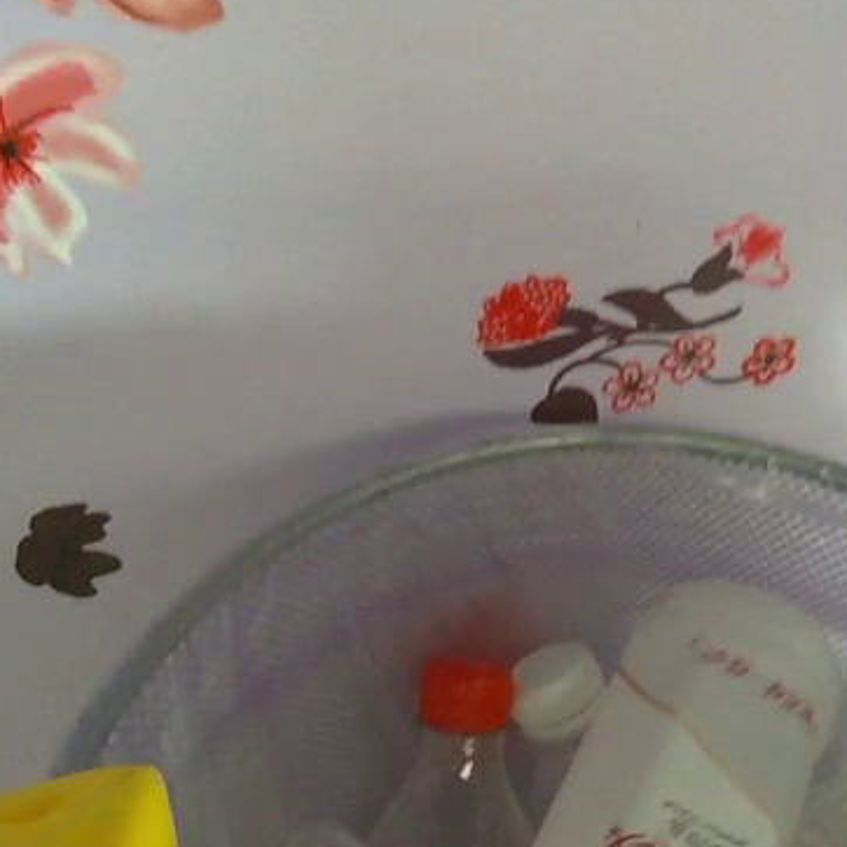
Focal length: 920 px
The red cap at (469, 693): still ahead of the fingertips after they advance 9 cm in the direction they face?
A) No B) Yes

B

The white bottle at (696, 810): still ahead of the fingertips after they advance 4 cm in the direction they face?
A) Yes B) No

A

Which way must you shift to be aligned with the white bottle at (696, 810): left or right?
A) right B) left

A

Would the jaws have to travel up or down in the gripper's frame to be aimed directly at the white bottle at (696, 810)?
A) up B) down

B

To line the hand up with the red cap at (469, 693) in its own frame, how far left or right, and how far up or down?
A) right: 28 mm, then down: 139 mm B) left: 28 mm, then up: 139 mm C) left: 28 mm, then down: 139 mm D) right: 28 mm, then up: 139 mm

C

